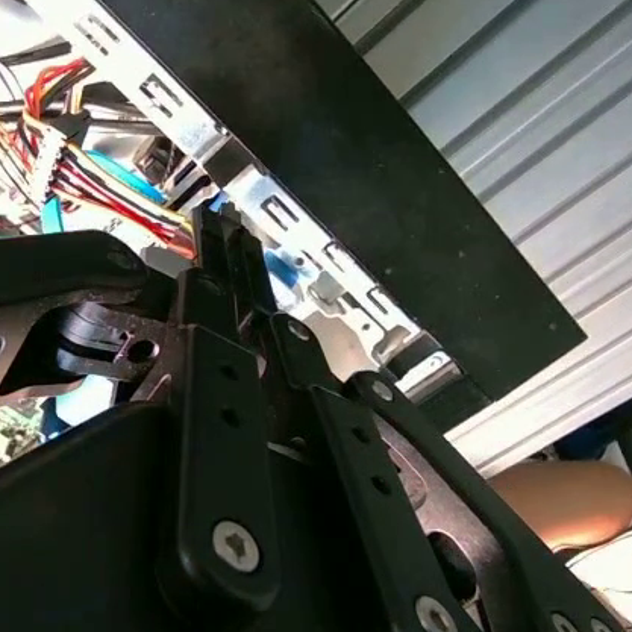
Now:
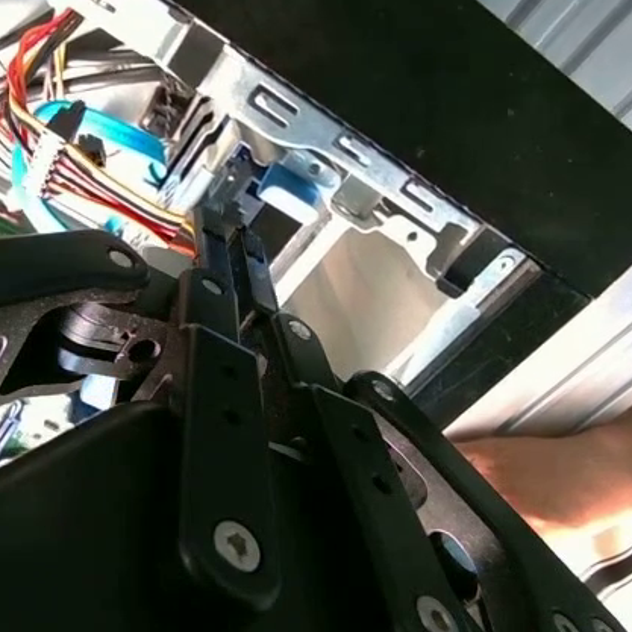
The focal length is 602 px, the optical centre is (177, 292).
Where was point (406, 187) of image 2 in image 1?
[371, 292]
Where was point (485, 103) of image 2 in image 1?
[444, 244]
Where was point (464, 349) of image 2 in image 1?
hidden
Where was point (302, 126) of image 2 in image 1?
[300, 232]
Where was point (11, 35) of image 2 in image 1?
[27, 54]
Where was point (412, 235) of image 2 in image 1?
[366, 326]
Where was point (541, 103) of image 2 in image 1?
[485, 251]
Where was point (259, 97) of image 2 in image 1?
[271, 204]
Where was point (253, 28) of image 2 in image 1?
[280, 154]
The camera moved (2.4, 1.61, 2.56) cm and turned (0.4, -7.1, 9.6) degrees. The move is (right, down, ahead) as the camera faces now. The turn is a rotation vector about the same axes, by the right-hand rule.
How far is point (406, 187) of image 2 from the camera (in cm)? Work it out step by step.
Match in image 1: (371, 292)
Lens distortion: small
Corrected for the turn = (371, 292) rotated by (-0.4, 7.1, -9.6) degrees = (454, 256)
Parallax in y = 256 - 187 = 69 px
Pixels from centre = 256 - 292 = -36 px
Depth = (focal length * move down - pixels from centre * move ahead) / parallax = (602 * 1.61 - (-36) * 2.56) / 69 = (969.22 - (-92.16)) / 69 = 1061.38 / 69 = 15.4 cm
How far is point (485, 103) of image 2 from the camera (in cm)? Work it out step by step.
Match in image 1: (444, 244)
Lens distortion: small
Corrected for the turn = (444, 244) rotated by (-0.4, 7.1, -9.6) degrees = (526, 192)
Parallax in y = 192 - 103 = 89 px
Pixels from centre = 192 - 292 = -100 px
Depth = (focal length * move down - pixels from centre * move ahead) / parallax = (602 * 1.61 - (-100) * 2.56) / 89 = (969.22 - (-256)) / 89 = 1225.22 / 89 = 13.8 cm
